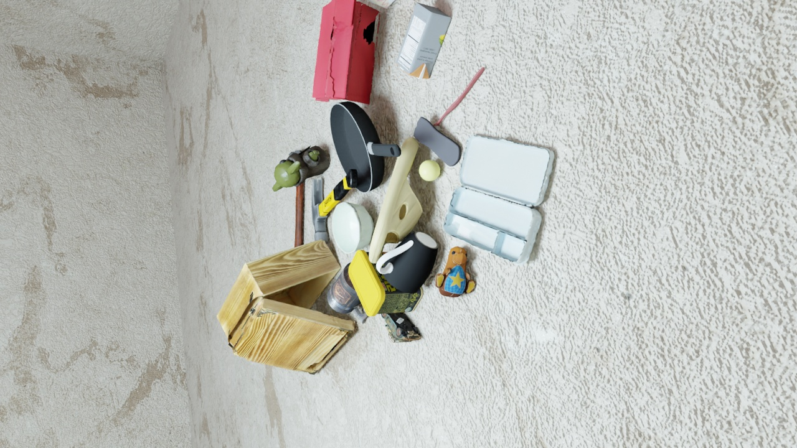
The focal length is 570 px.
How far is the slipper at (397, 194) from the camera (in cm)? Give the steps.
Edges: (413, 136), (374, 263)
True span across the line of sight ~ 25.5 cm
Apparent span = sqrt((413 - 374)**2 + (263 - 136)**2) = 133 px
Distance from the camera = focal length * true span / apparent span = 570 * 25.5 / 133 = 109.3 cm
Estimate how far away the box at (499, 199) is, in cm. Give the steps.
Edges: (515, 142), (485, 250)
True span across the line of sight ~ 18.4 cm
Apparent span = sqrt((515 - 485)**2 + (250 - 142)**2) = 112 px
Distance from the camera = focal length * true span / apparent span = 570 * 18.4 / 112 = 93.6 cm
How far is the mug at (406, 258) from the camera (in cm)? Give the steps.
Edges: (389, 283), (433, 238)
True span across the line of sight ~ 11.9 cm
Apparent span = sqrt((433 - 389)**2 + (283 - 238)**2) = 63 px
Distance from the camera = focal length * true span / apparent span = 570 * 11.9 / 63 = 107.7 cm
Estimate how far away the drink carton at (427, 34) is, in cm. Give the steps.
Edges: (436, 8), (415, 75)
True span across the line of sight ~ 13.7 cm
Apparent span = sqrt((436 - 415)**2 + (75 - 8)**2) = 70 px
Distance from the camera = focal length * true span / apparent span = 570 * 13.7 / 70 = 111.6 cm
